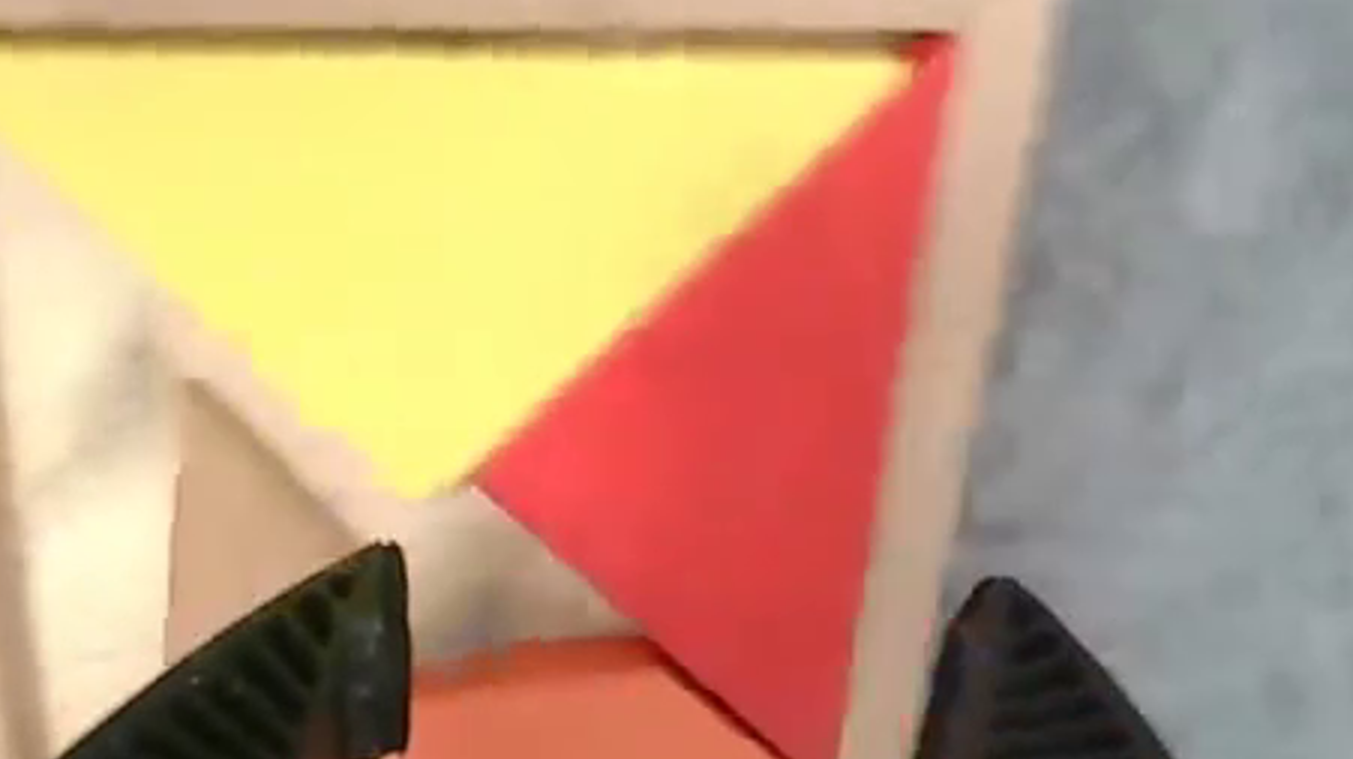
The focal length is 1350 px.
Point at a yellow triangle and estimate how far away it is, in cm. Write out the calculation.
Location: (415, 229)
Edges: (406, 493), (411, 46)
Apparent size = sqrt((411 - 406)**2 + (493 - 46)**2) = 447 px
Actual size ~ 4.9 cm
Distance = focal length * actual size / apparent size = 1350 * 4.9 / 447 = 14.8 cm
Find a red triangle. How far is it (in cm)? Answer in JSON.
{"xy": [703, 469], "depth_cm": 15.6}
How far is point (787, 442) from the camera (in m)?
0.157
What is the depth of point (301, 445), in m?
0.154
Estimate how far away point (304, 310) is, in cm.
14.1
